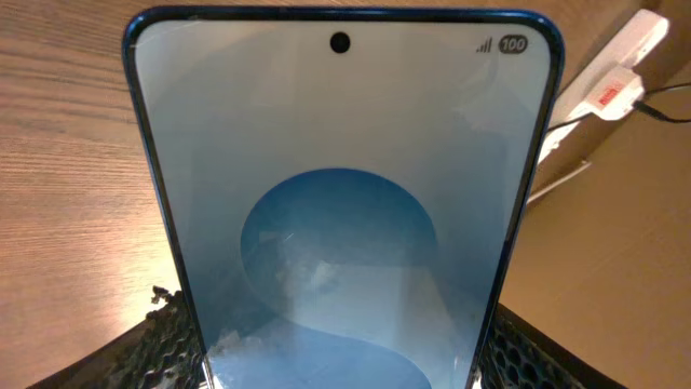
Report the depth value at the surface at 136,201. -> 19.9 cm, roughly.
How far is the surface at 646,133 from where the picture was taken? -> The depth is 66.4 cm.
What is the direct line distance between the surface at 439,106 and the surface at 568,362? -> Around 5.3 cm.
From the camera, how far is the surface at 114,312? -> Around 25.6 cm.
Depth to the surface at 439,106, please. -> Estimated at 6.1 cm.
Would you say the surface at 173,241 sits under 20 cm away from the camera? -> Yes.
